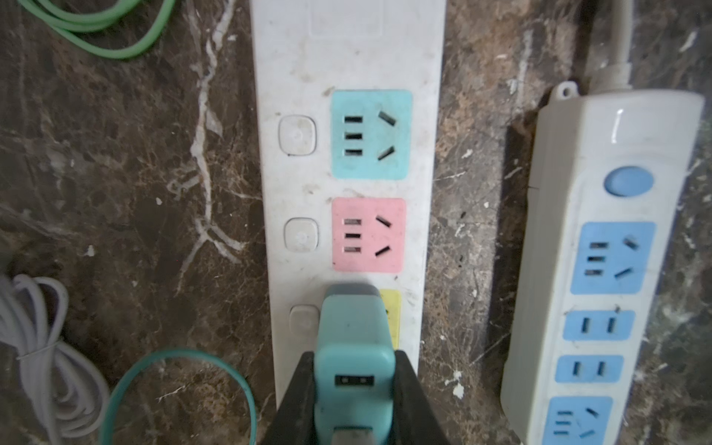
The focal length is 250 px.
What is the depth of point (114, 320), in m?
0.164
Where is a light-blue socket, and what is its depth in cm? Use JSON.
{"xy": [371, 134], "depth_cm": 10.7}
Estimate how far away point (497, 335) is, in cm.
15.9
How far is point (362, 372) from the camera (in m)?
0.076
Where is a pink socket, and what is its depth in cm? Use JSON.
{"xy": [369, 234], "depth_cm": 11.6}
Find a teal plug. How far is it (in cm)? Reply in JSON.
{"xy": [353, 347], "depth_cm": 7.6}
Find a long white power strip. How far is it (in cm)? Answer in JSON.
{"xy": [347, 47], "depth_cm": 10.0}
